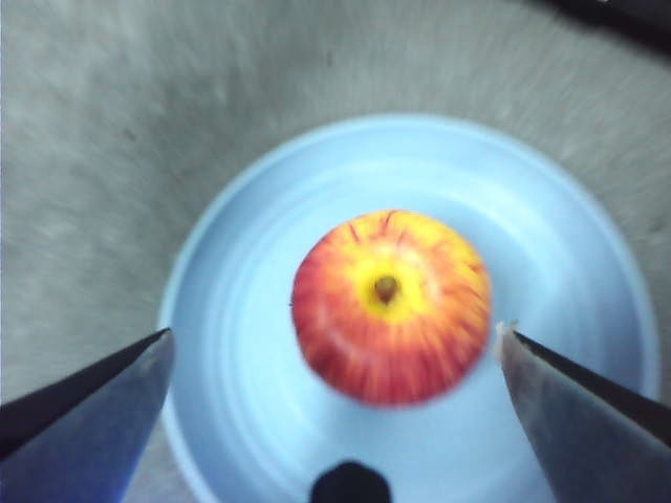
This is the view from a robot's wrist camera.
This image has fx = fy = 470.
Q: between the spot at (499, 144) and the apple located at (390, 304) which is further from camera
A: spot at (499, 144)
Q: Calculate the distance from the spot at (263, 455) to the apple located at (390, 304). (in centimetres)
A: 7.5
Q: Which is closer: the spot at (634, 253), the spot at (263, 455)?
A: spot at (263, 455)
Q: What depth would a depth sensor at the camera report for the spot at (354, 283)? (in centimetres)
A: 13.6
